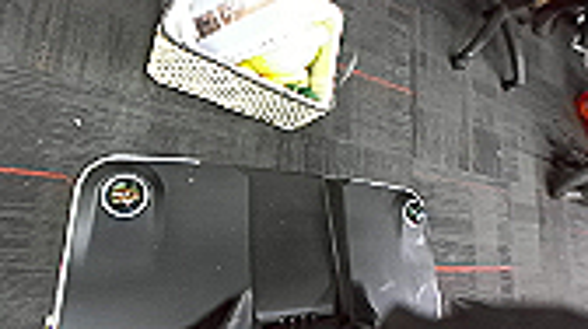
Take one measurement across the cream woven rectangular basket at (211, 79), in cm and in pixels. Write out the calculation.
True size ≈ 37.9 cm
Edge pixels: (152, 51), (307, 125)
Size in the image = √((307 - 152)² + (125 - 51)²) = 172 px
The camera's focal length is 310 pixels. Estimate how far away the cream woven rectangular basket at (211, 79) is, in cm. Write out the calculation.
Distance = focal length · true size / size in the image = 310 · 37.9 / 172 = 68.3 cm
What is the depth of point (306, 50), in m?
0.722
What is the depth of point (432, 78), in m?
1.227
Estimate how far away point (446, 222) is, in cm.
116.0
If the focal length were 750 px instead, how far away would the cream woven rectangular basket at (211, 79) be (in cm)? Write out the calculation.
Distance = focal length · true size / size in the image = 750 · 37.9 / 172 = 165.3 cm
